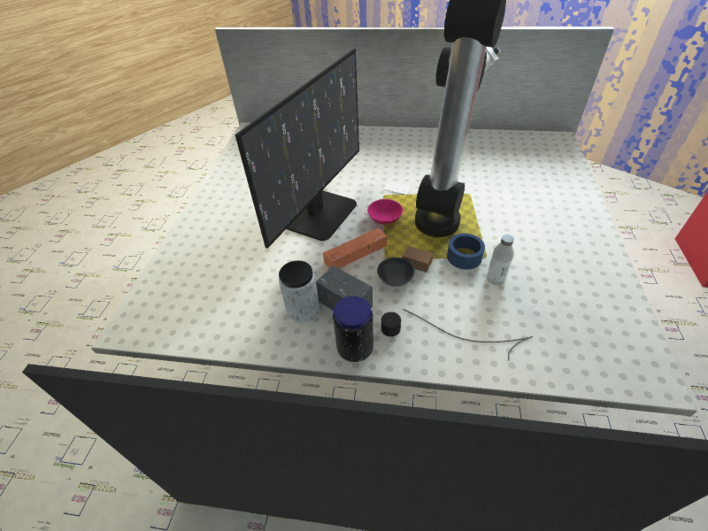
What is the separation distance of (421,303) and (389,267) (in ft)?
0.47

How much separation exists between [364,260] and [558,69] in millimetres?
1036

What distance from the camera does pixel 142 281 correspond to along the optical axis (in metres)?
1.20

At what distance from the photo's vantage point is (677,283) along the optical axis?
216.8 cm

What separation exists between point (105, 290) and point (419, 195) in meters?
1.94

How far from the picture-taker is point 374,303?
1.10m

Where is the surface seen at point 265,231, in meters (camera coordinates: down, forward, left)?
(-0.090, 1.108, 0.234)

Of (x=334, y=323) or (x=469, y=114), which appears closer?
(x=334, y=323)

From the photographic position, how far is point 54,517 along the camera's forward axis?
5.028ft

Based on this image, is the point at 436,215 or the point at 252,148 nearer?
the point at 252,148

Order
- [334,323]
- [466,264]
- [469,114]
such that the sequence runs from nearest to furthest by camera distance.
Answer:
[334,323]
[469,114]
[466,264]

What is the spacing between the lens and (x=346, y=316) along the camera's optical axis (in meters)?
0.90

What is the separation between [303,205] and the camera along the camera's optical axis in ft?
4.08

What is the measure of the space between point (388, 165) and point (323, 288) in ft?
2.27

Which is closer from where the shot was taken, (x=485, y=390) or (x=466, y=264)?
(x=485, y=390)

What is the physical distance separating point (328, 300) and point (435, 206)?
0.42 meters

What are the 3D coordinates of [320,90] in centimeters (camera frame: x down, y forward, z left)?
(-47.3, 113.1, 9.0)

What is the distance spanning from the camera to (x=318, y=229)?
1305 mm

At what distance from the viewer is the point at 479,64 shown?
1.01 meters

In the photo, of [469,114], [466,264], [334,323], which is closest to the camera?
[334,323]

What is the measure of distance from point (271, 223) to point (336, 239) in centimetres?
23.9

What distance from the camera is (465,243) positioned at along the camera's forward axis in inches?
47.96

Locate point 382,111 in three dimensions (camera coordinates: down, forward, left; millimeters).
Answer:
(-631, 1716, -118)
